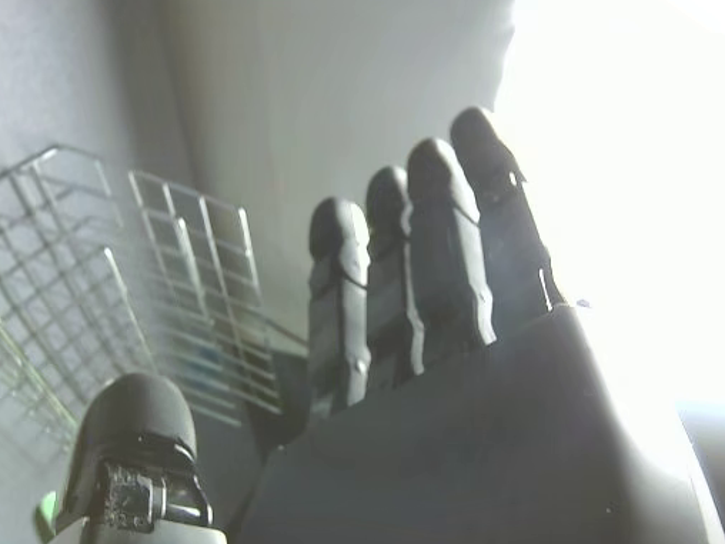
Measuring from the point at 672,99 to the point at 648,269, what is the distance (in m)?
0.15

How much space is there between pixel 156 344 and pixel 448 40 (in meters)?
0.38

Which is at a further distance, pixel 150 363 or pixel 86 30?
pixel 150 363

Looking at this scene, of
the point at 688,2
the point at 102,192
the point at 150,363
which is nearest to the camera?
the point at 688,2

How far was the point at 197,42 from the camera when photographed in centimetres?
37.3

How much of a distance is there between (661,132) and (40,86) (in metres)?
0.41

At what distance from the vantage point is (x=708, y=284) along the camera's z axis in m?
0.40

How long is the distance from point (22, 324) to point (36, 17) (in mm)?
199

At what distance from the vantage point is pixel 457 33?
324 millimetres

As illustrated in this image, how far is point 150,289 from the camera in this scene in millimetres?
431

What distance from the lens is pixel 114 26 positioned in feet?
1.07

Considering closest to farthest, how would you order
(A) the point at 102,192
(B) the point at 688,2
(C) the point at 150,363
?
(B) the point at 688,2
(A) the point at 102,192
(C) the point at 150,363

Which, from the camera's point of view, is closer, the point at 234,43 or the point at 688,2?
the point at 688,2

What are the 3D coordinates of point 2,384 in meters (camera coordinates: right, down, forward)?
(-0.258, 0.081, 0.335)

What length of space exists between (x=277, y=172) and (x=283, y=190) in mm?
19

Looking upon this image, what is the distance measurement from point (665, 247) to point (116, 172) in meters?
0.45

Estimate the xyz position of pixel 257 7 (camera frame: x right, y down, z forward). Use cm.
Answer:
(-7.5, -19.1, 34.8)

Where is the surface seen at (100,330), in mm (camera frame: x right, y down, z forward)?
(-220, 50, 396)

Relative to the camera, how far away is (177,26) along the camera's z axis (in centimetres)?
36.8

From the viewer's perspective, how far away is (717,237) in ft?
1.21

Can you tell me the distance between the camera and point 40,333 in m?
0.35

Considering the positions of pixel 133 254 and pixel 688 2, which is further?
pixel 133 254

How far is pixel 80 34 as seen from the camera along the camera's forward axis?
1.012 feet
